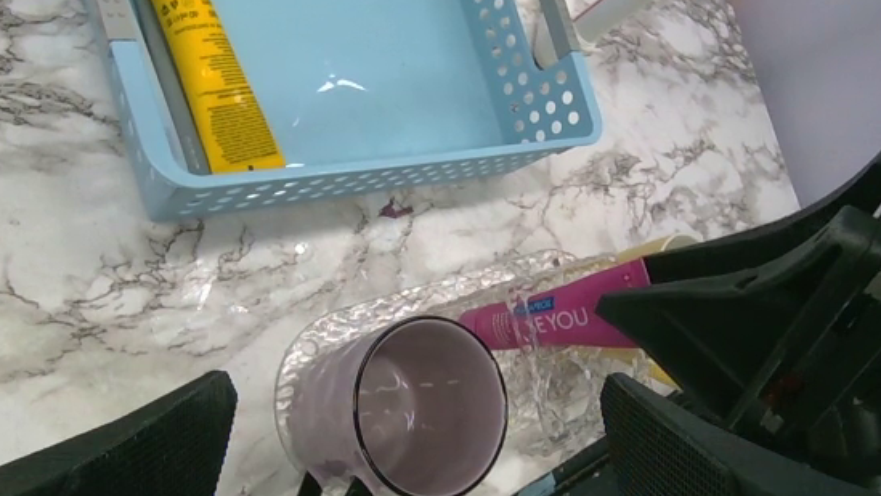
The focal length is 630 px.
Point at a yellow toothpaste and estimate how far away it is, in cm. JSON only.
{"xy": [235, 132], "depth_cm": 34.8}
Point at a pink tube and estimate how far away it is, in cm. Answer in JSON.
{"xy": [562, 317], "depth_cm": 34.5}
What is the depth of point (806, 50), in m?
0.744
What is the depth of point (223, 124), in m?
0.344
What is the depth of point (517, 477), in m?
0.437
